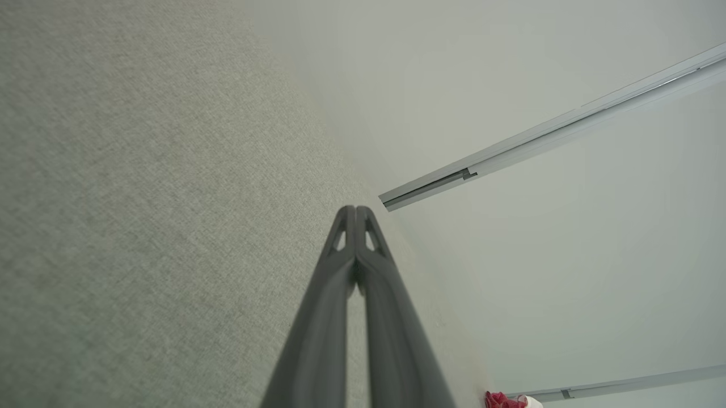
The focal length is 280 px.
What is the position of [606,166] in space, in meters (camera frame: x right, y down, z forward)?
(0.571, -0.068, 0.628)

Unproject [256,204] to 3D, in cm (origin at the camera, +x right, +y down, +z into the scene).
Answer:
(-7.8, 0.7, 20.5)

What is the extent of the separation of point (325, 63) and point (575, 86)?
0.538 m

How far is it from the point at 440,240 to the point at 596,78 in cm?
52.4

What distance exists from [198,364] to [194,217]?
7.8 centimetres

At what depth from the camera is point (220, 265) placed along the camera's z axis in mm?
163

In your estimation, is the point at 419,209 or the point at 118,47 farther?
the point at 419,209

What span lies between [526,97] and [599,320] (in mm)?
770

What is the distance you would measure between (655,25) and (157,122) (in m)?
0.807

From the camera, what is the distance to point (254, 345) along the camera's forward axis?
161mm

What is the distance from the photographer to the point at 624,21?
496mm

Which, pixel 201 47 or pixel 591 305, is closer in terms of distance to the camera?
pixel 201 47

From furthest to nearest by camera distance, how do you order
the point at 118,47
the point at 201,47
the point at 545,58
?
the point at 545,58
the point at 201,47
the point at 118,47

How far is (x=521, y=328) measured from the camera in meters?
0.924

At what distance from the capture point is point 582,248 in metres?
0.738

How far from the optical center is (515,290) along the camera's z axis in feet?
2.792

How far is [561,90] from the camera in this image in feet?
1.879

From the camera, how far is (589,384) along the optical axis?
0.992 metres

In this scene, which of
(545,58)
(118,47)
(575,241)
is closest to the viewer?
(118,47)

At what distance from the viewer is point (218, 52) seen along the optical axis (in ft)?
0.794

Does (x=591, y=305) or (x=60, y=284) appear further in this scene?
(x=591, y=305)

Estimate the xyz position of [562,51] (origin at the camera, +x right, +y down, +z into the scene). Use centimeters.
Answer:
(40.1, -29.0, 53.9)

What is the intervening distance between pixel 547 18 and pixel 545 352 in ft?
3.419
